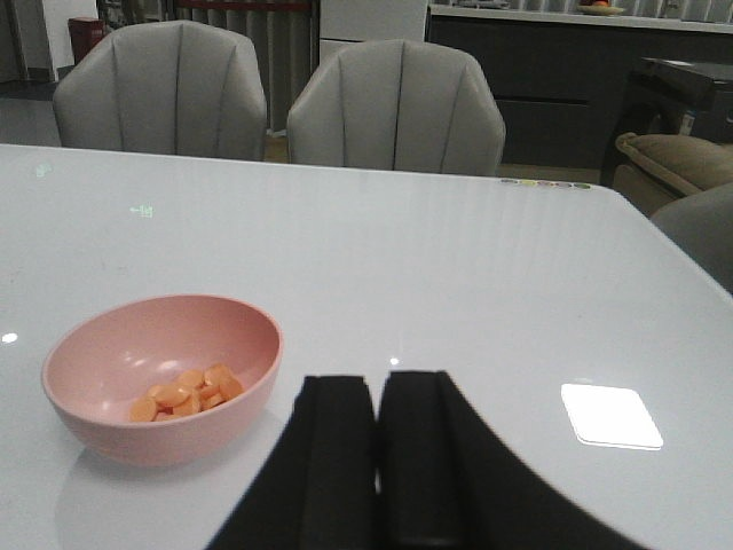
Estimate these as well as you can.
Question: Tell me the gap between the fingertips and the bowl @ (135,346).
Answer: about 29.6 cm

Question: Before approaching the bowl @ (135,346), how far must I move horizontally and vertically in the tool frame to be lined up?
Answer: 15.3 cm left, 11.1 cm down

